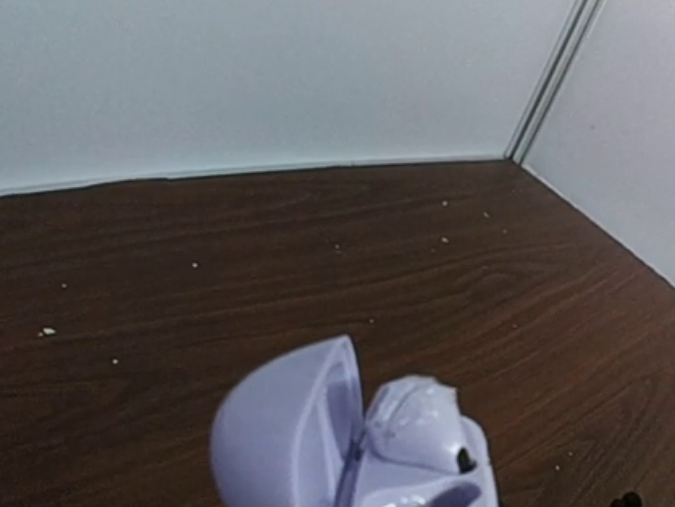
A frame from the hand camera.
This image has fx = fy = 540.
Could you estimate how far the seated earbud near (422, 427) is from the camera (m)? 0.076
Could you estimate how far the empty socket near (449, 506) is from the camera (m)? 0.072
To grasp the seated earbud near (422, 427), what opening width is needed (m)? 0.014
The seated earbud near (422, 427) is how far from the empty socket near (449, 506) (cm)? 1.2
